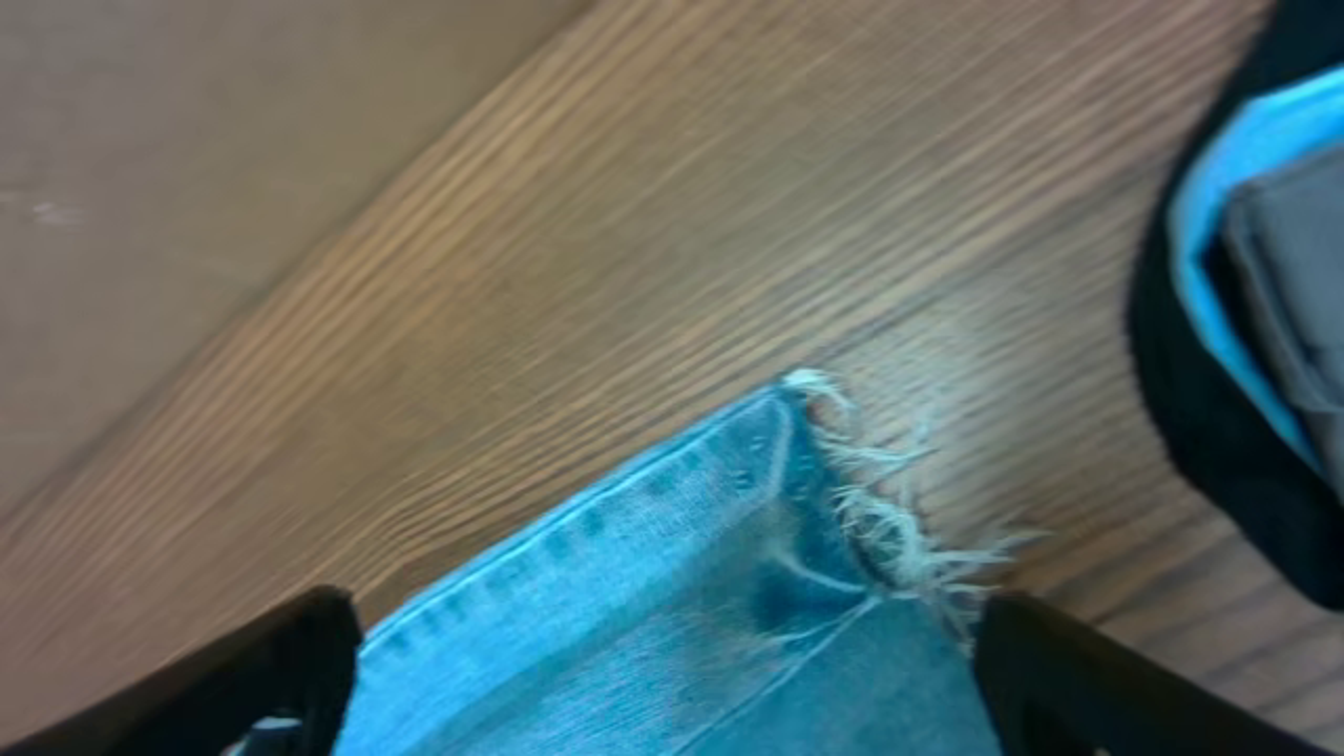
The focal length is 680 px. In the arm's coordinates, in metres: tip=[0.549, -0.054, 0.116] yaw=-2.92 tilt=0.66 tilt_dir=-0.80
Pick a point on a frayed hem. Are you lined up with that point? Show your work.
Frayed hem: at (872, 515)
Where the gripper would land if lowered vertically: (817, 537)
Gap right in the picture: about 0.016 m
Gap up in the picture: about 0.007 m
Picture right, in the arm's axes = (cos(yaw), sin(yaw)) = (cos(-2.92), sin(-2.92)) = (-0.976, -0.220)
Picture up, in the arm's axes = (-sin(yaw), cos(yaw)) = (0.220, -0.976)
Move = gap right * picture right + gap up * picture up = 0.016 * (-0.976, -0.220) + 0.007 * (0.220, -0.976) = (-0.014, -0.010) m
Target = tip + move = (0.549, -0.054) + (-0.014, -0.010) = (0.535, -0.064) m
Length of the move = sqrt((-0.014)^2 + (-0.010)^2) = 0.017 m
Lined up (within 0.02 m)? 0.017 < 0.02, so yes
